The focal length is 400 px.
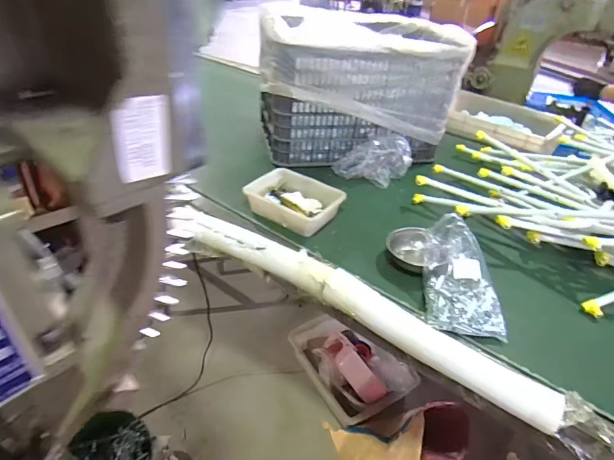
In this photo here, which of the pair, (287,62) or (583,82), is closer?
(287,62)

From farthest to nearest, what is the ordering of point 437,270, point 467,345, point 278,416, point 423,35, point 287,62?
point 278,416
point 423,35
point 287,62
point 437,270
point 467,345

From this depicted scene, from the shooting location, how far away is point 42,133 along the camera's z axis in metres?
0.234

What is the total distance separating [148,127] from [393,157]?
1.151m

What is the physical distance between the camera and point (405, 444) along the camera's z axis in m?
1.170

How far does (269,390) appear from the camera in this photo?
66.05 inches

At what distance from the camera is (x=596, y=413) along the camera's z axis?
69.2 centimetres

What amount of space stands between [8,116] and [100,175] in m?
0.118

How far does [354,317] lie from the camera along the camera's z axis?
87.6 centimetres

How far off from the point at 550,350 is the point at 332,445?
2.888 feet

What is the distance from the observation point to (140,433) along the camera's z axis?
64.2 centimetres

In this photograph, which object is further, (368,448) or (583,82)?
(583,82)

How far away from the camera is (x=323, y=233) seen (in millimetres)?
1049

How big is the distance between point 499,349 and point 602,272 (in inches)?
16.98

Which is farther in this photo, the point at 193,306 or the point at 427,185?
the point at 193,306

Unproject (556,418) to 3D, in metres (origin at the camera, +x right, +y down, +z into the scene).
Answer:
(0.418, 0.316, 0.669)

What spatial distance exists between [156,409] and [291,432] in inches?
20.54

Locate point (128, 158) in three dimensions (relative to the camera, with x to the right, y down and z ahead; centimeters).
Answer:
(-9.2, -3.7, 20.5)

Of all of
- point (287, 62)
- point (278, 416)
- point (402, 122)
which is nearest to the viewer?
point (287, 62)

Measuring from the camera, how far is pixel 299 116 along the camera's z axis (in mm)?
1223

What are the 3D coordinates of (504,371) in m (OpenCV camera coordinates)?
(0.366, 0.262, 0.739)

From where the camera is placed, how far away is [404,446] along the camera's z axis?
116.1 cm

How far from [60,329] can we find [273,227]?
820 mm
